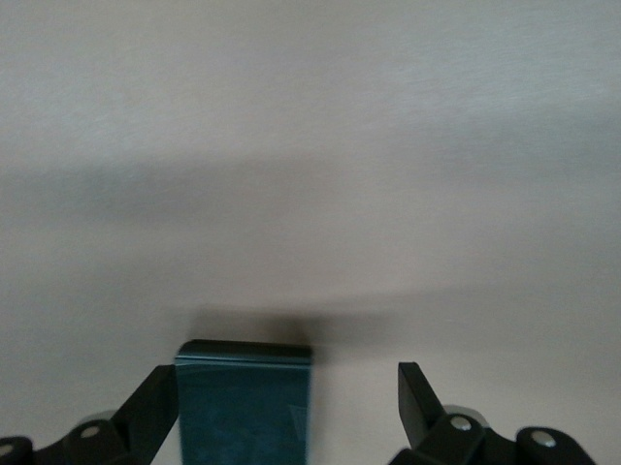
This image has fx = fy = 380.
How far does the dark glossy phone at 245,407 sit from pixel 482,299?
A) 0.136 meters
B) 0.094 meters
A) 0.136 meters

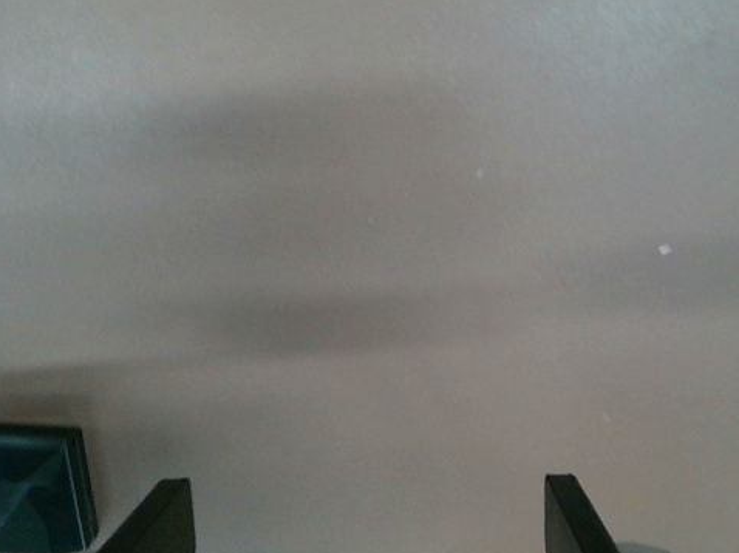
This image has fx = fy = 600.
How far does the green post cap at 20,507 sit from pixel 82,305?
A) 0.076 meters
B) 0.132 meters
B) 0.132 meters

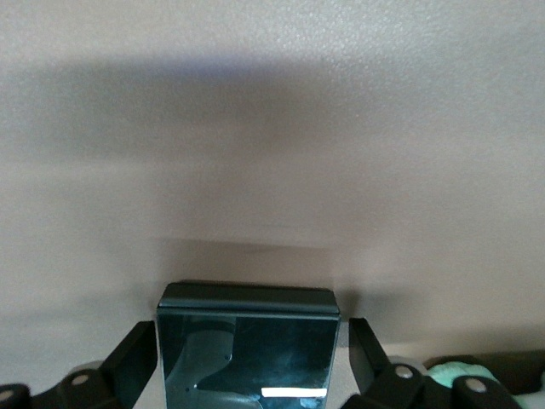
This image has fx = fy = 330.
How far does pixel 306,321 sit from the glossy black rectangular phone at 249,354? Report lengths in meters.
0.027 meters

